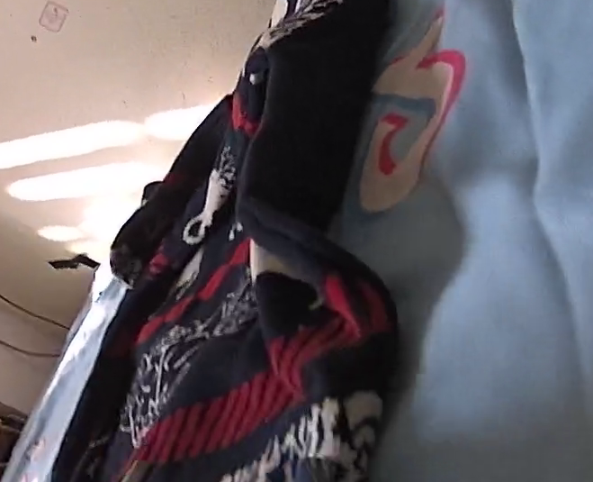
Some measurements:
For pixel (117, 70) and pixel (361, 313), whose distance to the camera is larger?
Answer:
Pixel (117, 70).
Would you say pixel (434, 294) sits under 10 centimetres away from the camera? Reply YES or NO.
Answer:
NO.
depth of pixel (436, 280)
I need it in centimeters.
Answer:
18.8 centimetres.
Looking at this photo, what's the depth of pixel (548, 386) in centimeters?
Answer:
13.0 centimetres.
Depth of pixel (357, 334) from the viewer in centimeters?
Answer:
18.3 centimetres.
